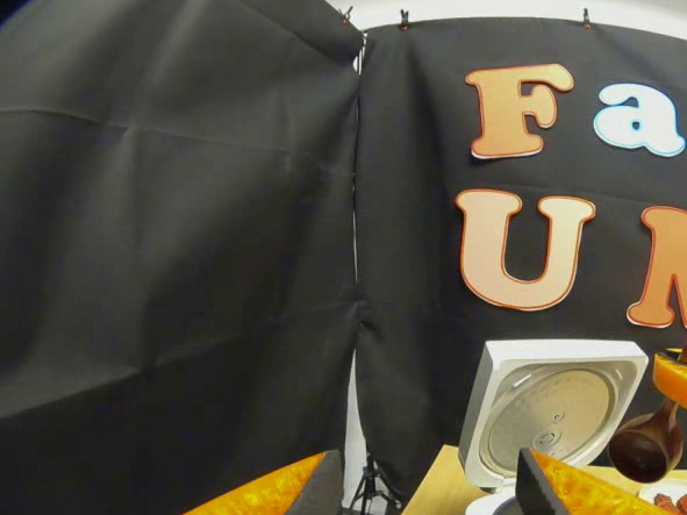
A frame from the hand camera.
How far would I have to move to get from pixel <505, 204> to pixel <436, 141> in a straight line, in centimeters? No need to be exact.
27 centimeters.

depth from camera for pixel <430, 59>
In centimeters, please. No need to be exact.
89 centimeters.

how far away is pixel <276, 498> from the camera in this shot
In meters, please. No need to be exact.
0.10 meters.

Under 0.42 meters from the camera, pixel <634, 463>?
Yes.

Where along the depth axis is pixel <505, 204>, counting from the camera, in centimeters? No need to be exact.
77 centimeters.

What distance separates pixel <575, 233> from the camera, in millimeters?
681 millimeters.

